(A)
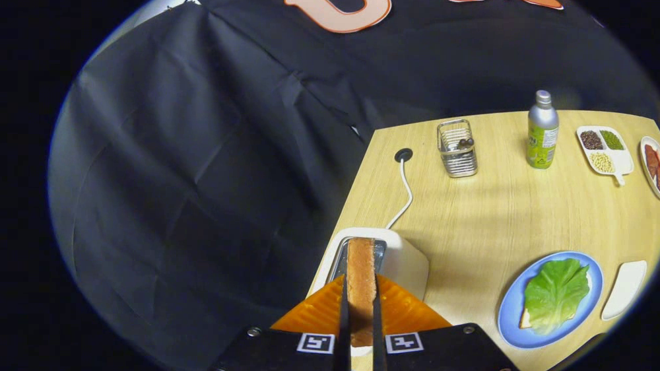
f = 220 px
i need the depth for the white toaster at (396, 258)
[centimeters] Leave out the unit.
24.0
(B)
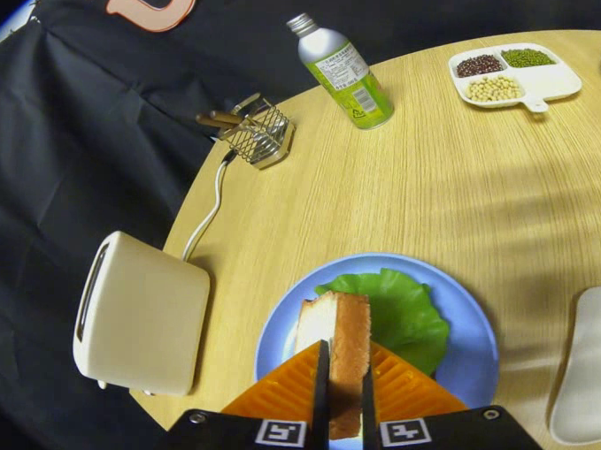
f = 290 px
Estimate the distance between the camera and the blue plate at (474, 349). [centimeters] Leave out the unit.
14.8
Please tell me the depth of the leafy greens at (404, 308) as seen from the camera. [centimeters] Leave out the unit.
19.2
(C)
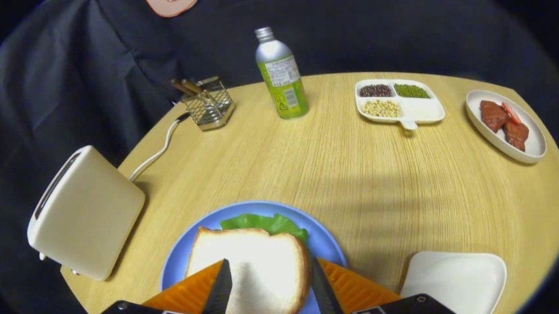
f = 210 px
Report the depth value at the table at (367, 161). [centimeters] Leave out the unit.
27.5
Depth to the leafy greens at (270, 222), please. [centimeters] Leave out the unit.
22.3
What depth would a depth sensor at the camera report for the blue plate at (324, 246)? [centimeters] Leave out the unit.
18.0
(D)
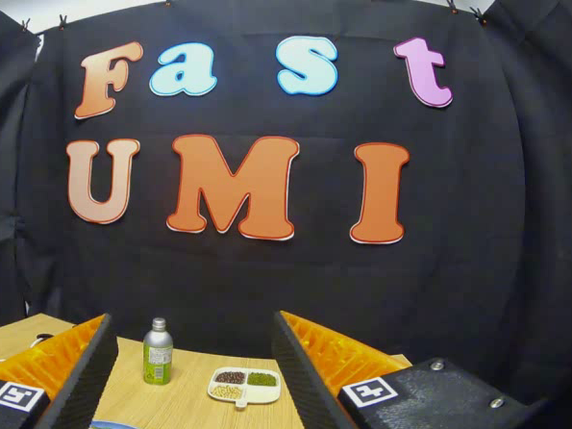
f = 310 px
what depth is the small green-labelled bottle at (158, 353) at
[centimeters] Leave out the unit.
55.3
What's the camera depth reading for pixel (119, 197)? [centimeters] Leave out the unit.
89.3
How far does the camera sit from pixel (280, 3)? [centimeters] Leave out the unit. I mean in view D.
90.4
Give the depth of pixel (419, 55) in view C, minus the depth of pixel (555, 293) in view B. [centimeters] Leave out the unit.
29.3
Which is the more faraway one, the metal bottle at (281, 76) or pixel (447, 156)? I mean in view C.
metal bottle at (281, 76)
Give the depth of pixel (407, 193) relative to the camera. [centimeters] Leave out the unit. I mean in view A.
48.4
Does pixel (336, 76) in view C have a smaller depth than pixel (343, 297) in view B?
no
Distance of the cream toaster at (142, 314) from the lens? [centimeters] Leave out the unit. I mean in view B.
29.1
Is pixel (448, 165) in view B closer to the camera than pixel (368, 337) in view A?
no
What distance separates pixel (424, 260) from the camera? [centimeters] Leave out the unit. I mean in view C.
14.8
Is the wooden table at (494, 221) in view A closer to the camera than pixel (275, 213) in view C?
no
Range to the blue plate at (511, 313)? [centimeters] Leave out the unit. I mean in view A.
18.2
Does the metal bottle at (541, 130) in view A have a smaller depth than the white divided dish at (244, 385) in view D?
yes
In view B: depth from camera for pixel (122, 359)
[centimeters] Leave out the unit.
24.9
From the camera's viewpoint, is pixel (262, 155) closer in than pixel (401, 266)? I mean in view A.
no
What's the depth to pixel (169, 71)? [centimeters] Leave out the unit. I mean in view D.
89.1
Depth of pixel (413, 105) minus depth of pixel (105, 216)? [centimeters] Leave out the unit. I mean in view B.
-43.9
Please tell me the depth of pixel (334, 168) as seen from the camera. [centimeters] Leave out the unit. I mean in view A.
94.7
